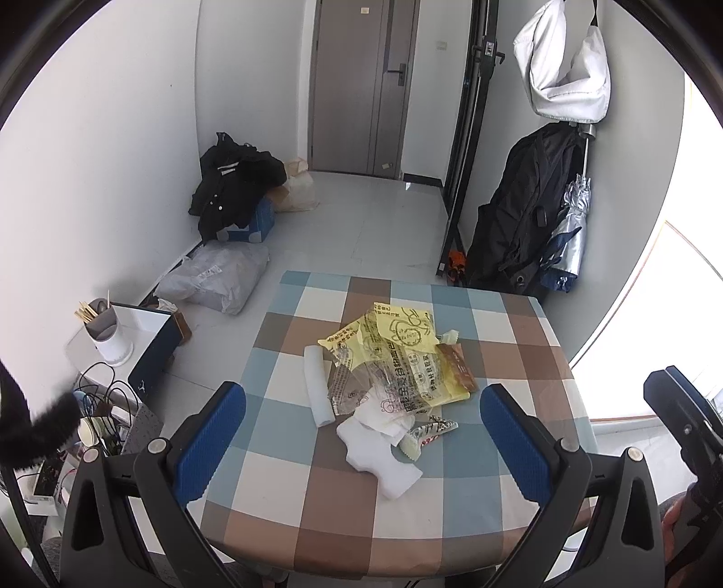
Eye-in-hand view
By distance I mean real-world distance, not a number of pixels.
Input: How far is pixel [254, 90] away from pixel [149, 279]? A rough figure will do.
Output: 126 centimeters
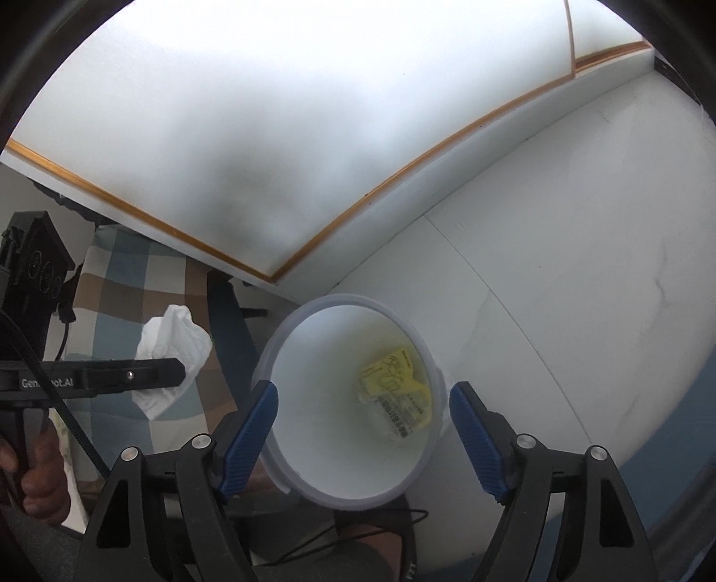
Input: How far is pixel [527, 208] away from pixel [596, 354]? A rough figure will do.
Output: 28 centimeters
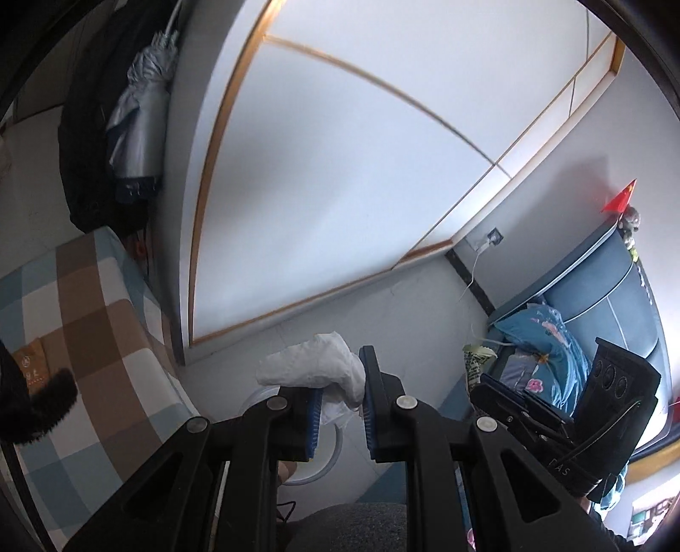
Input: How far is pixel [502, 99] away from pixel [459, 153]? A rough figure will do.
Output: 16 centimeters
